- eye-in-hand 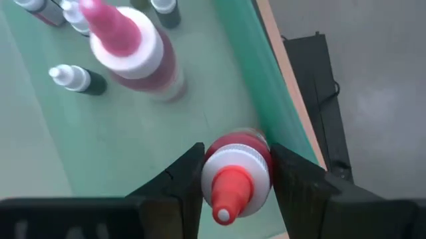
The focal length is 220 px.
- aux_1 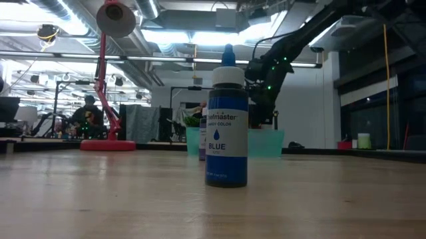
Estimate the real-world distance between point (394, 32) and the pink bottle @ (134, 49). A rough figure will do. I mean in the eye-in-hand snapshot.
Approximately 140cm.
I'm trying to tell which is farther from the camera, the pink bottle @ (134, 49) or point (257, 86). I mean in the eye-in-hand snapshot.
Point (257, 86).
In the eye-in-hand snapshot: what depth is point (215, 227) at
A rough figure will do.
Approximately 18cm.
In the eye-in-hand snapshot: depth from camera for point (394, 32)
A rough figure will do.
Approximately 105cm.
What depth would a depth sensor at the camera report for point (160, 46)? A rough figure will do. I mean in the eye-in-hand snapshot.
Approximately 9cm.
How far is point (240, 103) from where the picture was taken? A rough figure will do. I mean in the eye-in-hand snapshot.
Approximately 18cm.
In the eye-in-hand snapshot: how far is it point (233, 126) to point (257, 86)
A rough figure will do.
Approximately 4cm.
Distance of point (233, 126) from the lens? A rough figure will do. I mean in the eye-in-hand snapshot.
Approximately 18cm.
